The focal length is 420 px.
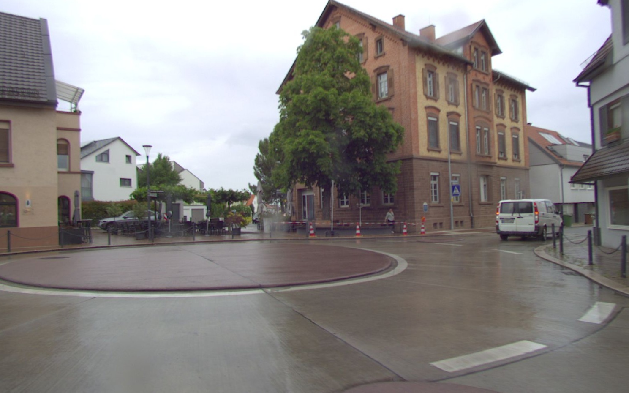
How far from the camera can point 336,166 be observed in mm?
25097

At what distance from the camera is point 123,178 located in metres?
46.5

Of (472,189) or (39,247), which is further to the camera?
(472,189)

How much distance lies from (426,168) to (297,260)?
19051mm

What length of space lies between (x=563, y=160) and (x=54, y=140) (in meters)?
45.5

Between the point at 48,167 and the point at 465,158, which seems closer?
the point at 48,167

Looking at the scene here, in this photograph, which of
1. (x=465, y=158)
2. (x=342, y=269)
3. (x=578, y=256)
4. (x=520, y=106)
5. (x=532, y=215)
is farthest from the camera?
(x=520, y=106)

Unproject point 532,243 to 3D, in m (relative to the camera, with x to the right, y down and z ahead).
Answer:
(9.99, 2.07, 19.28)

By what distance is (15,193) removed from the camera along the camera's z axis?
62.9 feet

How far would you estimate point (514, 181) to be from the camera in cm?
3754

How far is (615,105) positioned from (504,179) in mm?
24999

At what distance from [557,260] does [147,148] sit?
1958 cm

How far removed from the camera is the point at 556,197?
42.6 m

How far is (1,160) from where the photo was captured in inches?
750

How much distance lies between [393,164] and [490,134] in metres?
11.1

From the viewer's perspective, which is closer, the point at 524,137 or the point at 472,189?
the point at 472,189

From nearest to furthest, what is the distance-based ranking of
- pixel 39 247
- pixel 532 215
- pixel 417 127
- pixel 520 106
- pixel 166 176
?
pixel 532 215 < pixel 39 247 < pixel 417 127 < pixel 520 106 < pixel 166 176

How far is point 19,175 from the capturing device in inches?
759

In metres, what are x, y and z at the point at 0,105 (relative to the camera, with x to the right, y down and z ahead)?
(-13.96, -3.92, 18.79)

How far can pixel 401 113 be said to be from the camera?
28.3m

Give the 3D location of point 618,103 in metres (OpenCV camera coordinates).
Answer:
(8.98, -2.65, 12.42)

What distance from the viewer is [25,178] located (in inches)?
763

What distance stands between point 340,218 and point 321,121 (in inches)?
376
